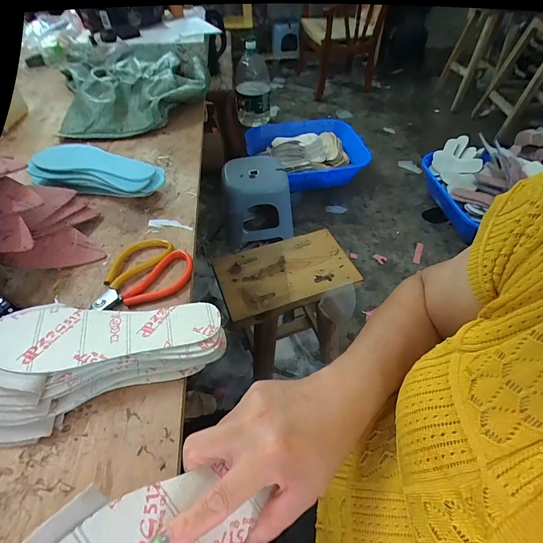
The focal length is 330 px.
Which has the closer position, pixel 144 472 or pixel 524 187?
pixel 524 187

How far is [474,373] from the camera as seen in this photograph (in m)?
0.19

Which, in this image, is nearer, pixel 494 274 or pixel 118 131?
pixel 494 274

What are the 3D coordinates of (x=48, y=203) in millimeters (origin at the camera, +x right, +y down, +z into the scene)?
(-319, -97, 468)

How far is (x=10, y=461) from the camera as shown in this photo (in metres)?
0.30

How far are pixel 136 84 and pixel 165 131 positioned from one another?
0.15 meters

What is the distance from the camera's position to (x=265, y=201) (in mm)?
1304

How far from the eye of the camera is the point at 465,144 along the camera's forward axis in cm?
161.4

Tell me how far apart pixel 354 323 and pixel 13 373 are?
102.0cm

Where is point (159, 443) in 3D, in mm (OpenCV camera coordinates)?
(-105, 161, 304)

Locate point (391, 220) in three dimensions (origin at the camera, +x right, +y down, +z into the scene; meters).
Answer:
(0.583, -0.248, 1.589)

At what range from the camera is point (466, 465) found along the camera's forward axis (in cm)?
18.2

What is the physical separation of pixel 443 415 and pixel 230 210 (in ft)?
4.22

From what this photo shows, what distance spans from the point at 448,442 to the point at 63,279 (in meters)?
0.46

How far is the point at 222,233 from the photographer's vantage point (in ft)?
4.71

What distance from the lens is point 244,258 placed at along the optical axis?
31.97 inches

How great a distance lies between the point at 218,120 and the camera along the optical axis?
60.14 inches

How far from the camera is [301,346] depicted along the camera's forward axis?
1122 millimetres

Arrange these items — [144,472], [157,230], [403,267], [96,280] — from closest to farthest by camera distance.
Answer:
[144,472] → [96,280] → [157,230] → [403,267]

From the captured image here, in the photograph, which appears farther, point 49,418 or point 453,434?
point 49,418

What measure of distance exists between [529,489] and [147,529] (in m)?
0.21

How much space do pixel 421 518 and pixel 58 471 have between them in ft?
0.98

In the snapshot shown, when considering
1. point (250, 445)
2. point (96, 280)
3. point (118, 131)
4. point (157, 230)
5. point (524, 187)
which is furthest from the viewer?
point (118, 131)
